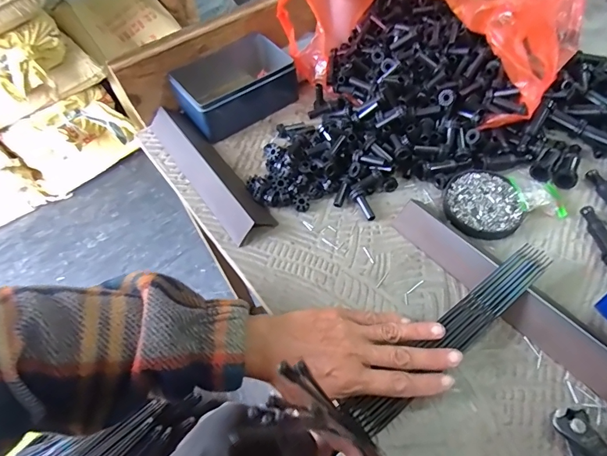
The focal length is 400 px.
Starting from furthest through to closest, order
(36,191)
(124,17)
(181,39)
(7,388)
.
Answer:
(124,17) > (36,191) > (181,39) > (7,388)

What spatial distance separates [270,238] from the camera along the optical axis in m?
0.441

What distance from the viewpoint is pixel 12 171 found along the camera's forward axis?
1.553m

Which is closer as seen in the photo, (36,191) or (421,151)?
(421,151)

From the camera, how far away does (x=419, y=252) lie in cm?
41.3

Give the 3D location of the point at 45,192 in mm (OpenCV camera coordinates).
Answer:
(-1038, -149, 1694)

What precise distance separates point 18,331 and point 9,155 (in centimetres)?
159.1

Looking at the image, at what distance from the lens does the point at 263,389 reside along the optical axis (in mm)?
1070

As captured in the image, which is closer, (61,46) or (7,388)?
(7,388)

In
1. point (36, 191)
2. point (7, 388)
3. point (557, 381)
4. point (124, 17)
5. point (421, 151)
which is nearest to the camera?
point (7, 388)

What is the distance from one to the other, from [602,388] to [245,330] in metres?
0.295

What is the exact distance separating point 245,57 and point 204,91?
8.0cm

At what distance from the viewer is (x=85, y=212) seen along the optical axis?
1717 millimetres

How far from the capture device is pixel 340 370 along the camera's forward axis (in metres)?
0.324

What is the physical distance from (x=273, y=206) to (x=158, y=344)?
8.11 inches

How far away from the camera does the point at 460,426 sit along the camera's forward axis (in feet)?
1.048

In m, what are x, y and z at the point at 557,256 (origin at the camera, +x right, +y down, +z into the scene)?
(0.260, 0.029, 0.398)

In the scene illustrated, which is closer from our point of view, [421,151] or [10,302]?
[10,302]

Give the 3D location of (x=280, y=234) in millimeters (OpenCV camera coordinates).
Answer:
(-24, 6, 445)

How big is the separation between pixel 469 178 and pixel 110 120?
1.568 m

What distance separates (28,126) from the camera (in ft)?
5.032

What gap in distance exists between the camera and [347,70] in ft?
1.725

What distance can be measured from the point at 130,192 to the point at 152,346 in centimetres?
153.3
